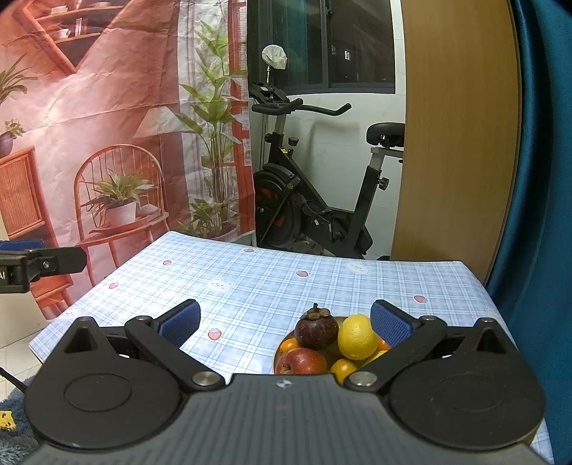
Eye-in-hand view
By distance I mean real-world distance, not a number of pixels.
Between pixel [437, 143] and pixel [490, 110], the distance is 179 mm.
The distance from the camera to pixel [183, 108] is 1034 mm.
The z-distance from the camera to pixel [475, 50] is 399 mm.
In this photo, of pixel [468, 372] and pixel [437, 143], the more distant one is pixel [437, 143].
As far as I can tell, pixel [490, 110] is 444 mm from the camera.
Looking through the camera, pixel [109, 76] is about 741 mm away.
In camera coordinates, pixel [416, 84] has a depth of 551 mm.
